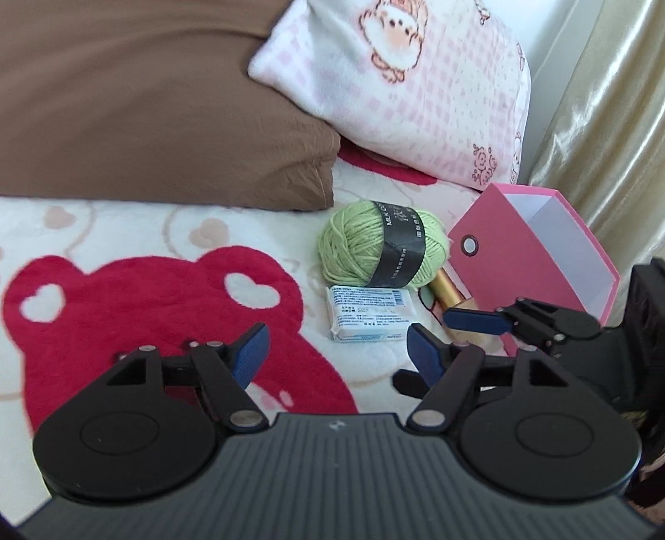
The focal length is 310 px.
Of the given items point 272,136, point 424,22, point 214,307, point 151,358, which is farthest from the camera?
point 424,22

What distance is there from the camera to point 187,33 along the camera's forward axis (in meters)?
0.191

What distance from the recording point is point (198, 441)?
50mm

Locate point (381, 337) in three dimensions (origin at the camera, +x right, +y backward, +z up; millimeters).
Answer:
(39, -250, -68)

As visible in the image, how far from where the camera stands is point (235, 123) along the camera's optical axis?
23.4 centimetres

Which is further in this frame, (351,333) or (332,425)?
(351,333)

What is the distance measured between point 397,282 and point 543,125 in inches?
38.53

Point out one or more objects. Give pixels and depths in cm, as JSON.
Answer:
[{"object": "bear blanket", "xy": [124, 316], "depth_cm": 17.2}]

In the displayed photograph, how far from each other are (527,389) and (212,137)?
259mm

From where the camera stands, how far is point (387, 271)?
0.248m

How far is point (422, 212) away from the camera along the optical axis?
0.883 feet

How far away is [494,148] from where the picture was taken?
1.640 ft

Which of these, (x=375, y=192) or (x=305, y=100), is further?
(x=375, y=192)

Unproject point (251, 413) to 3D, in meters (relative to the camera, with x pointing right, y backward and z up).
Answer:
(-0.019, -0.061, -0.035)

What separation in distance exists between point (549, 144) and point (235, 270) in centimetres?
86.0

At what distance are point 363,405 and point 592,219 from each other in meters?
0.859

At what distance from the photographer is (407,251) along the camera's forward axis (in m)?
0.245

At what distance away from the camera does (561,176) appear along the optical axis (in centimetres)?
70.9
